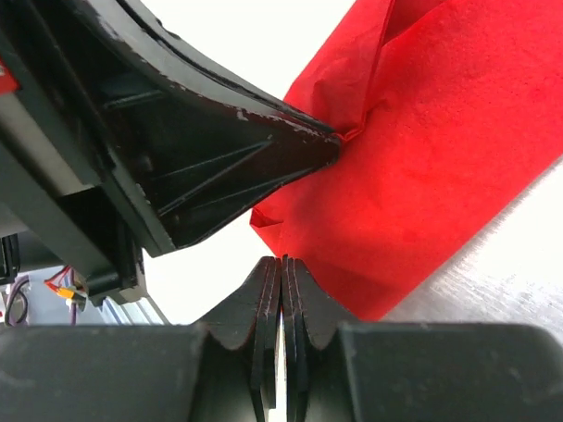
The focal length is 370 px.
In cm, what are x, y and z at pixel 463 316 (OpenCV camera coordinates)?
(6.6, 3.8, 13.1)

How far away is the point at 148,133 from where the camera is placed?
0.354 ft

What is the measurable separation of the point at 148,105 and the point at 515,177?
0.112 metres

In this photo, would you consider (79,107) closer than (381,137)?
Yes

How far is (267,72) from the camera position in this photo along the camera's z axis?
19.3 centimetres

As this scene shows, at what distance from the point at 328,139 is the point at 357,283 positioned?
59mm

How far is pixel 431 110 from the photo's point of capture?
0.129 meters

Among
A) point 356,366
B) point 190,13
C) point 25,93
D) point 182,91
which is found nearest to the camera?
point 356,366

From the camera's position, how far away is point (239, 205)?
5.69 inches

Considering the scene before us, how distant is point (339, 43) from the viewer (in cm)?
14.3

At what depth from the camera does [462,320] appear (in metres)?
0.131

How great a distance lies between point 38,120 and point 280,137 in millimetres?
76

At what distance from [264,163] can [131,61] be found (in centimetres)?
6.5

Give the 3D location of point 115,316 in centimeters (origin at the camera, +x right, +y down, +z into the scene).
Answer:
(-17.3, 10.9, 37.6)

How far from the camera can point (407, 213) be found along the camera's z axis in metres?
0.135

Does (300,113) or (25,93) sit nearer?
(25,93)

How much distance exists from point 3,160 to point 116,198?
0.032m

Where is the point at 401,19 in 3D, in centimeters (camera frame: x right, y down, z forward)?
(4.3, -6.8, 12.9)

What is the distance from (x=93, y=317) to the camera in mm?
425

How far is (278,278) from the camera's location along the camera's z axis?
12.4cm

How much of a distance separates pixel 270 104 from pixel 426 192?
6.4 centimetres

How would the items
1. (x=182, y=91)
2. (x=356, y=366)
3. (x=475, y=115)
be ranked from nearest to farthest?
1. (x=356, y=366)
2. (x=182, y=91)
3. (x=475, y=115)

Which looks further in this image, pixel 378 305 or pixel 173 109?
pixel 378 305
